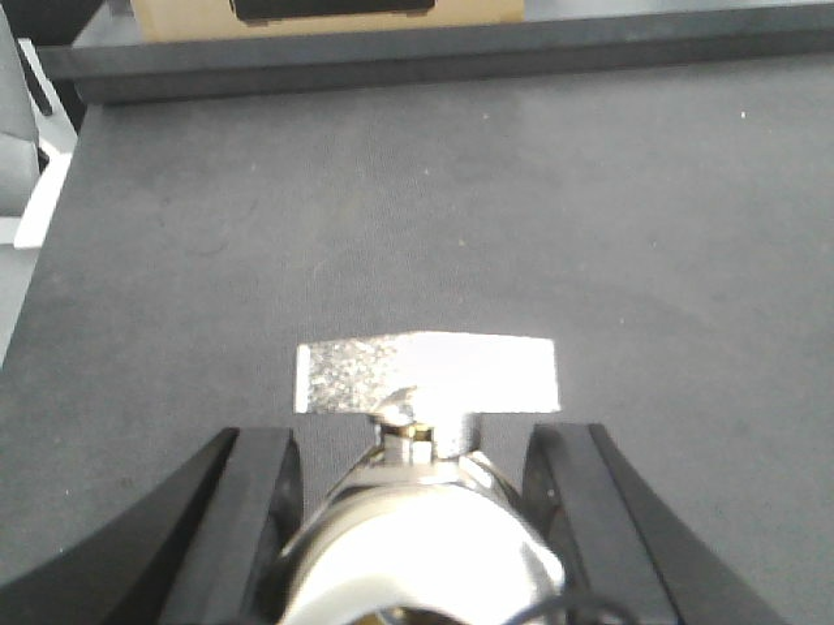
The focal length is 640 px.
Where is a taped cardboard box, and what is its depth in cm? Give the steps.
Pixel: (210, 22)
Endpoints: (138, 20), (516, 20)
Apparent size = 516 − 138 = 378 px
True size ≈ 45.0 cm
Distance = focal length × true size ÷ apparent size = 640 × 45.0 ÷ 378 = 76.2 cm
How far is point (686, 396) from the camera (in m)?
0.544
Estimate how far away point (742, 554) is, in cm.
45.7
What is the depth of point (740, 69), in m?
0.865
